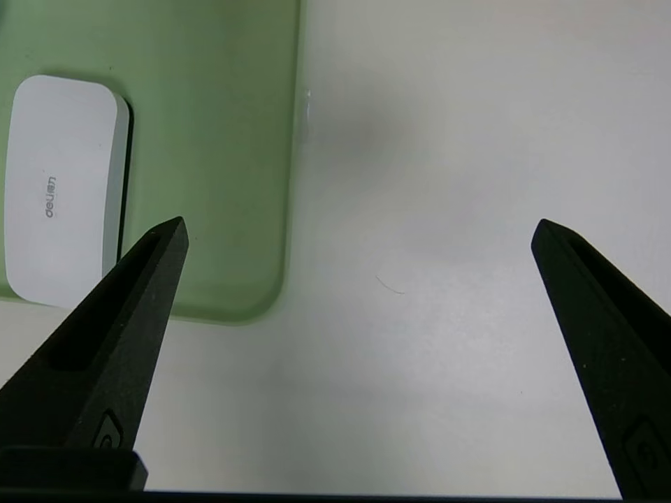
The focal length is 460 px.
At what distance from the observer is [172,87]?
26.5cm

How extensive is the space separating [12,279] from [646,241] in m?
0.366

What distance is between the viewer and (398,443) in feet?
0.927

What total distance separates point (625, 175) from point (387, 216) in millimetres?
135

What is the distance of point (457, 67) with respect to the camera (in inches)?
10.22

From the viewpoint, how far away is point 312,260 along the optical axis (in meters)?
0.273

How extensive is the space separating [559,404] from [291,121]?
0.761 feet

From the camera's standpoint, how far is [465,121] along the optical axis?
0.262 metres

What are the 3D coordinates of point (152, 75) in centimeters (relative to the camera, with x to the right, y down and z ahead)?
(-10.8, -10.4, 26.5)

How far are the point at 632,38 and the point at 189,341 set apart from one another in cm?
30.9

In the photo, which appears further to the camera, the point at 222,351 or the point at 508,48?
the point at 222,351

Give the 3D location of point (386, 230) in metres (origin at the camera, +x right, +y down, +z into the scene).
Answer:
(0.030, -0.012, 0.270)

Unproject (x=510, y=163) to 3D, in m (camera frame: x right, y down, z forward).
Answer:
(0.099, -0.050, 0.263)

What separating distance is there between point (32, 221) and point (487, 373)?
278 mm

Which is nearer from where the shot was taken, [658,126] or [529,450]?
[658,126]

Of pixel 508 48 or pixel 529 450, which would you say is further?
pixel 529 450

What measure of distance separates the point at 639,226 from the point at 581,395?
10.4 cm

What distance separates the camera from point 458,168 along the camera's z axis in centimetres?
26.4

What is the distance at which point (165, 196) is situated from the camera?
0.893 feet

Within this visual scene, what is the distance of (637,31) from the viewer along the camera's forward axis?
254 mm

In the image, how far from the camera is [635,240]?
0.865 feet
